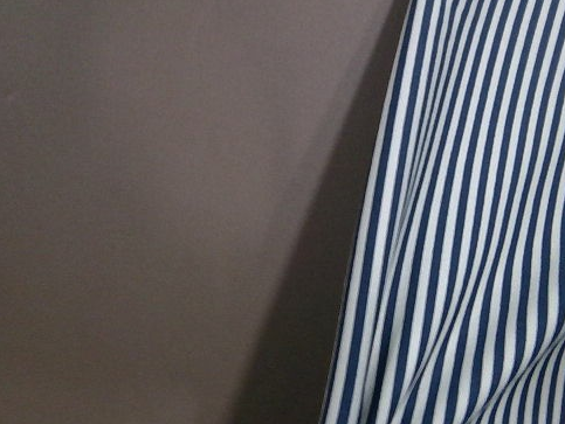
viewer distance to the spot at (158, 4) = 0.221 meters
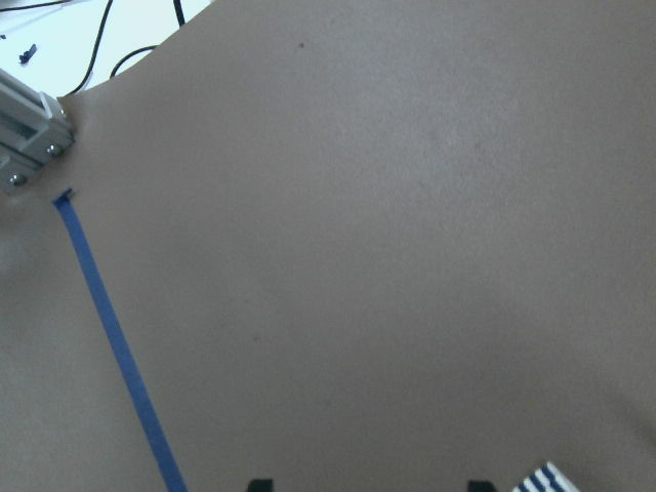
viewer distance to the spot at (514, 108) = 0.244 meters
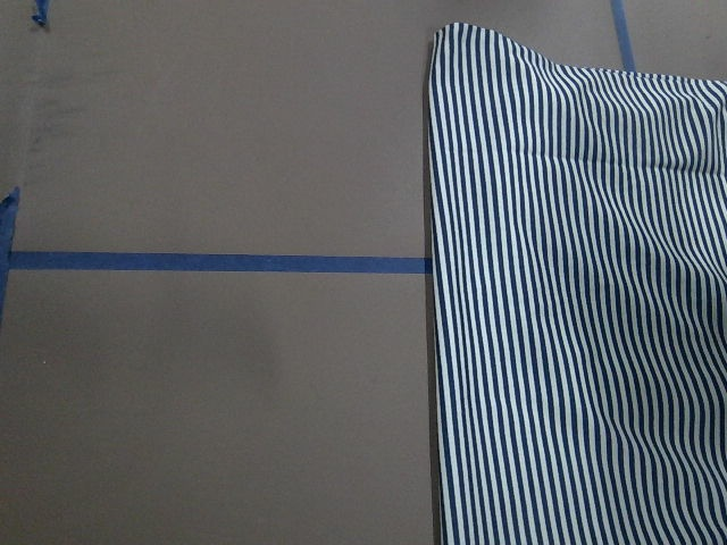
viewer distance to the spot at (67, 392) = 0.272 meters
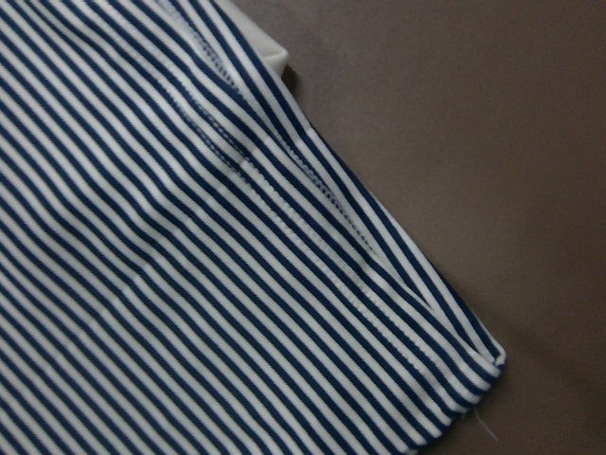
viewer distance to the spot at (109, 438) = 0.173 meters
